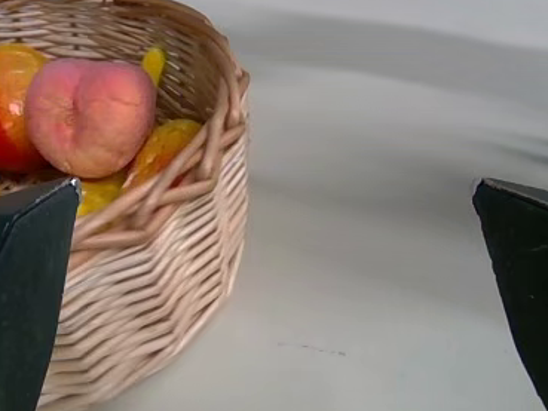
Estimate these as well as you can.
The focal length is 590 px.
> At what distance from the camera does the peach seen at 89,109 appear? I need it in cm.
26.4cm.
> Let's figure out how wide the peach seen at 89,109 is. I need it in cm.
6.0cm.
